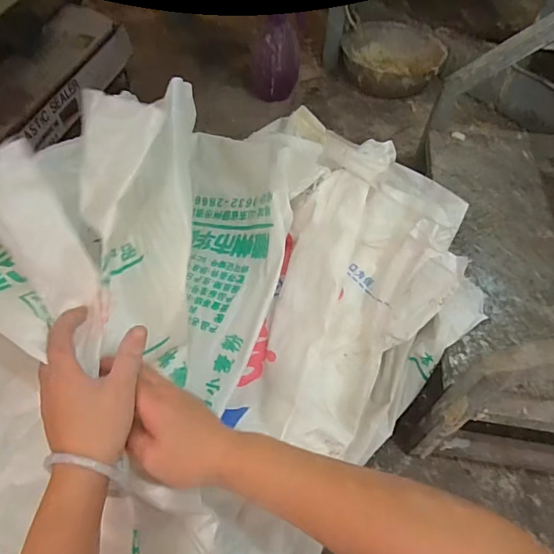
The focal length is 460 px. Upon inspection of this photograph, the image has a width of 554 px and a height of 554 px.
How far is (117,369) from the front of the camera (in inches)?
14.30

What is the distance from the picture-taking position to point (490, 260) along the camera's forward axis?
698 mm

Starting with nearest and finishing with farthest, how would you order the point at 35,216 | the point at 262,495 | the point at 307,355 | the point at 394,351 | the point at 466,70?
the point at 262,495 < the point at 35,216 < the point at 307,355 < the point at 394,351 < the point at 466,70

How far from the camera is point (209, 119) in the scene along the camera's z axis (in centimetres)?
123.7

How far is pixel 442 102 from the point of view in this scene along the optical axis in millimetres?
875

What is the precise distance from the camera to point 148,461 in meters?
0.350

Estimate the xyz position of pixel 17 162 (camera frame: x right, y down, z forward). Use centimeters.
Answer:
(-21.1, -9.3, 37.6)

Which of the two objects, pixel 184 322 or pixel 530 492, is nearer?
pixel 184 322

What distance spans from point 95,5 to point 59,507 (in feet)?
5.192

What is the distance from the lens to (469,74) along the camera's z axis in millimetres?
818

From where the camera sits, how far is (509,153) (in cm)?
87.9

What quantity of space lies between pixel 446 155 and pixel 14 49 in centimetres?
101.1

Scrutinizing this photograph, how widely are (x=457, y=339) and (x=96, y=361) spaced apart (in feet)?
1.448

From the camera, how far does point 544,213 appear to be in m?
0.774

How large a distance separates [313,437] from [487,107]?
1165mm

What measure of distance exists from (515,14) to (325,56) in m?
0.855

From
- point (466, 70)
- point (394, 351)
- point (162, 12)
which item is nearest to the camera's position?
point (394, 351)

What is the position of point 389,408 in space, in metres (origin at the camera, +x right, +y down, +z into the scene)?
(0.152, 0.178, 0.626)

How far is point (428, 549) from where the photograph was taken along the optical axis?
0.289 m

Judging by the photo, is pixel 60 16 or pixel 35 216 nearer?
pixel 35 216

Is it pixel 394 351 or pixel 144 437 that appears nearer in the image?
pixel 144 437

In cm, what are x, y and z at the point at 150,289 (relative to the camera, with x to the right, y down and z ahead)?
(-12.8, 1.2, 46.8)

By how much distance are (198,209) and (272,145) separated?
6.13 inches
